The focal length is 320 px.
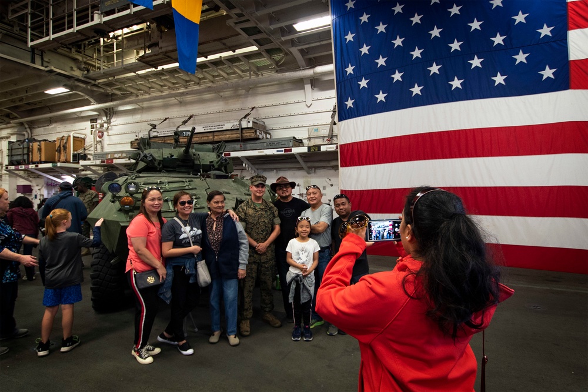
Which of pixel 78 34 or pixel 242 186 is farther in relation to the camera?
pixel 78 34

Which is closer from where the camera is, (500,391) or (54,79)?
(500,391)

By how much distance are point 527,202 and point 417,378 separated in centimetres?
350

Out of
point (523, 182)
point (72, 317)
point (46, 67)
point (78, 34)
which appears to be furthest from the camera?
point (46, 67)

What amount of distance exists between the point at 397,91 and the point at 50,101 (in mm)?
14838

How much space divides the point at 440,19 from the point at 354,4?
1.17m

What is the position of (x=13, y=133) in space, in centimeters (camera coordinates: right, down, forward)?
(-1336, -297, 1527)

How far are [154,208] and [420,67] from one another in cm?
353

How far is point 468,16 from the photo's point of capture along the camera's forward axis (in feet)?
12.3

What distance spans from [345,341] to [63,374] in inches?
96.2

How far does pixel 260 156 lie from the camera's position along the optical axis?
9.12m

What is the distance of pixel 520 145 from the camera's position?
3.61 m

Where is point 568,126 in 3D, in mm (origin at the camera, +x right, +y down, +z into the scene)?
(2884, -734, 3367)

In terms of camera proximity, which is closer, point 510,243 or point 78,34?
point 510,243

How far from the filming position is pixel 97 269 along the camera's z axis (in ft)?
12.5

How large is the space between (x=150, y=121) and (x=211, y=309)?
10164 millimetres

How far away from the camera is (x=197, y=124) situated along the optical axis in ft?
34.1

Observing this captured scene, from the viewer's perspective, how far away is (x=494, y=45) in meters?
3.67

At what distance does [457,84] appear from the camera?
12.7ft

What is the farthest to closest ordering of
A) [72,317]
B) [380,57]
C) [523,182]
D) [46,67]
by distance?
[46,67] → [380,57] → [523,182] → [72,317]

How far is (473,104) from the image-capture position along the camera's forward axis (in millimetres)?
3812

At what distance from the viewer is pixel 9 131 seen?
15.5 meters

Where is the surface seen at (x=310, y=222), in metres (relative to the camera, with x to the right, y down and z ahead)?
(0.17, 0.28, 3.44)
